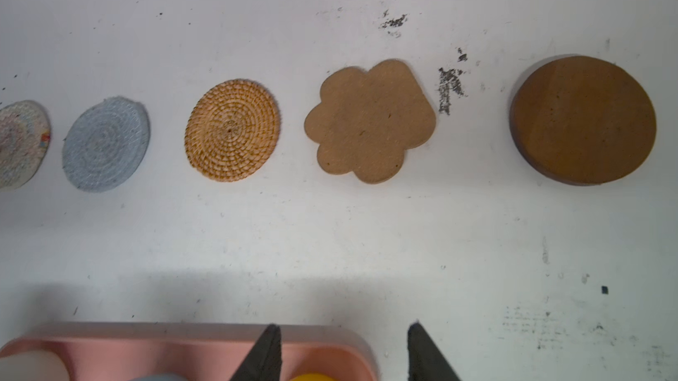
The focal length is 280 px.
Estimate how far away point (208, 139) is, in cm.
29.9
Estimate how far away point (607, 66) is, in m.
0.25
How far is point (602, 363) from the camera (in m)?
0.21
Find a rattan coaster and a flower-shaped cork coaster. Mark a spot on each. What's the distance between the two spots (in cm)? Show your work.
Rattan coaster: at (233, 123), depth ≈ 29.9 cm
Flower-shaped cork coaster: at (373, 116), depth ≈ 27.5 cm
Difference in the image plane ≈ 14.8 cm
Depth difference = 29.9 − 27.5 = 2.4 cm
Total distance = √(difference in the image plane² + depth difference²) = √(14.8² + 2.4²) = 15.0 cm
